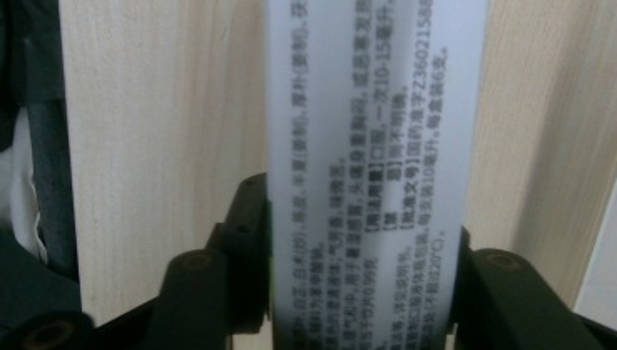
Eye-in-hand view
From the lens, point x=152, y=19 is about 0.127 m away.
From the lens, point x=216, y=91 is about 0.135 m away.
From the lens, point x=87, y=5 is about 0.125 m away.
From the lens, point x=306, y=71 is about 0.054 m away.
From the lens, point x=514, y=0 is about 0.130 m away.
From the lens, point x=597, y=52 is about 0.136 m away.
